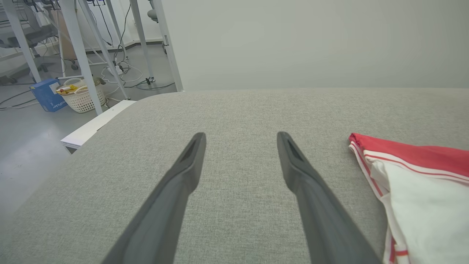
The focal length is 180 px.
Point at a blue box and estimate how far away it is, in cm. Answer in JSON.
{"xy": [47, 95], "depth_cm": 123.5}
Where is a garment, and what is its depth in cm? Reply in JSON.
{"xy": [421, 183], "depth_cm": 16.9}
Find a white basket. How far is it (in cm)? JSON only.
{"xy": [82, 99], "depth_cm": 117.4}
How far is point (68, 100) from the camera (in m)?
1.173
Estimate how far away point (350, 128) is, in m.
0.283
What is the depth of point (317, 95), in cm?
38.9
